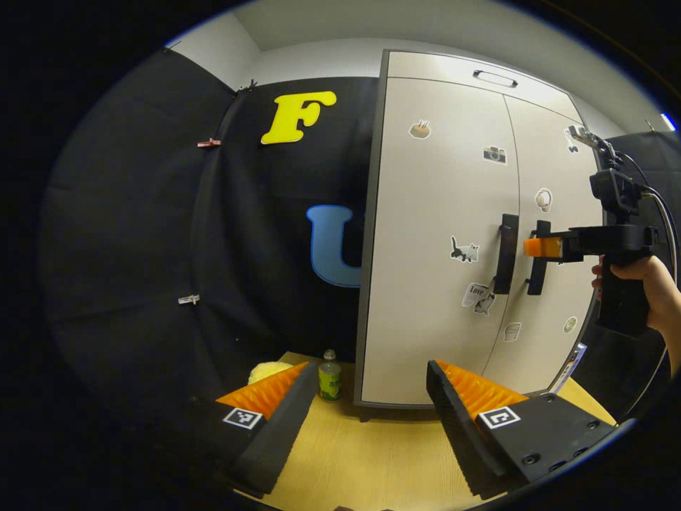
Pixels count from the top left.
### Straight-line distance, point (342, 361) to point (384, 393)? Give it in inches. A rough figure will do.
Approximately 18 inches

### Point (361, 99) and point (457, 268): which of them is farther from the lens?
Point (361, 99)

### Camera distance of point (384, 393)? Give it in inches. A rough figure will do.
Approximately 16 inches

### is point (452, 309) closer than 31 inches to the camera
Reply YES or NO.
YES

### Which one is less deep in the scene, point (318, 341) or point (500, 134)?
Point (500, 134)

